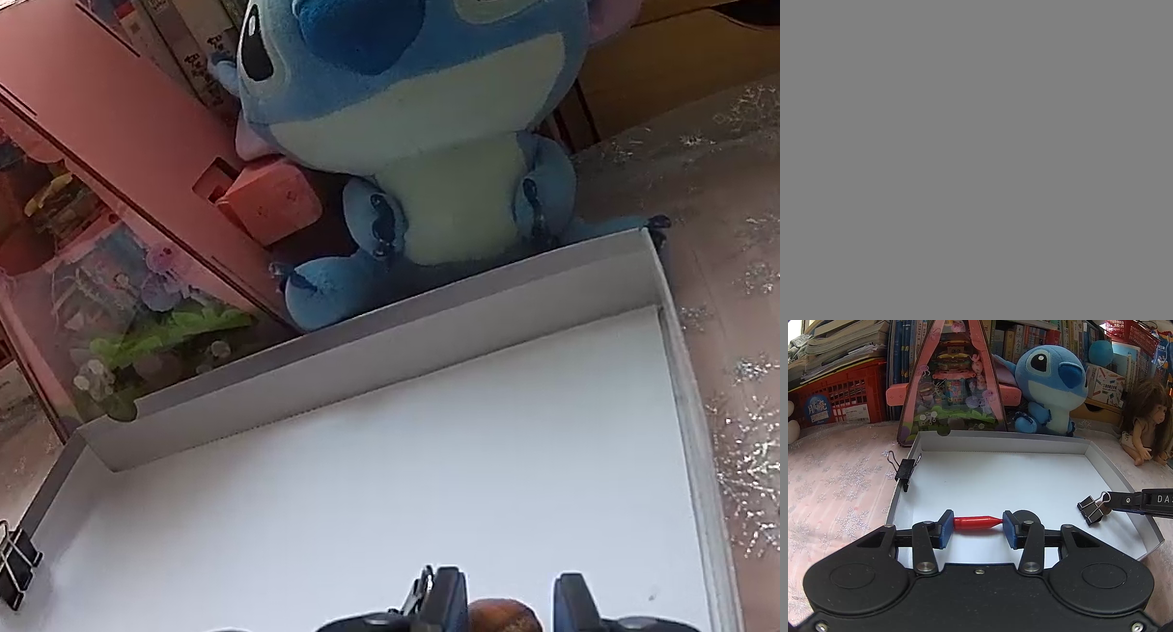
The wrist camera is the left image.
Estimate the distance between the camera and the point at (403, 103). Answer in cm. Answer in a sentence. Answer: The distance between the camera and the point at (403, 103) comes out to 25.0 centimeters.
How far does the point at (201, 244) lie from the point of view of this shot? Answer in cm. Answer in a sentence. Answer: Seen from the camera, the point at (201, 244) lies at a depth of 31.2 centimeters.
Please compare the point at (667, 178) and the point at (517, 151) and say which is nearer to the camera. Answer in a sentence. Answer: In this photo, of the point at (667, 178) and the point at (517, 151), the one closer to the camera is the point at (517, 151).
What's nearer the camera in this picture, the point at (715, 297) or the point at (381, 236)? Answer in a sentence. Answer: Of the point at (715, 297) and the point at (381, 236), the one in front from the camera's view is the point at (715, 297).
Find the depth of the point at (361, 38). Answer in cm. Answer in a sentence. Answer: The z-distance from the camera to the point at (361, 38) is 23.9 centimeters.
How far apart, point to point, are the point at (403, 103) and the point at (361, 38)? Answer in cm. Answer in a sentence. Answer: The Euclidean distance from the point at (403, 103) to the point at (361, 38) measures 2.9 centimeters.
